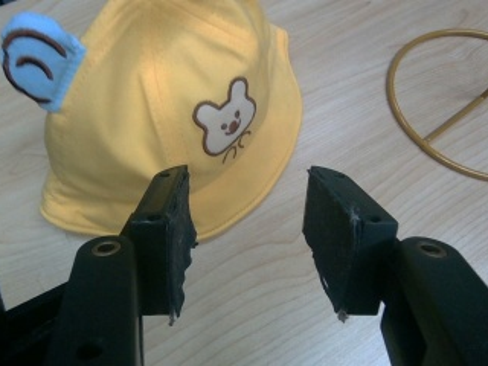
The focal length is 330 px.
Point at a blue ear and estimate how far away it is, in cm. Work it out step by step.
Pixel: (41, 52)
Endpoints: (21, 91), (54, 20)
Apparent size = √((54 - 21)² + (91 - 20)²) = 78 px
True size ≈ 4.0 cm
Depth = focal length · true size / apparent size = 330 · 4.0 / 78 = 16.9 cm
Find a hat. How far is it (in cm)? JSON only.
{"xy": [170, 93], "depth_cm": 18.2}
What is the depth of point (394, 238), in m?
0.073
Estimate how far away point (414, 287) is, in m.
0.061
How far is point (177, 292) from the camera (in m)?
0.085
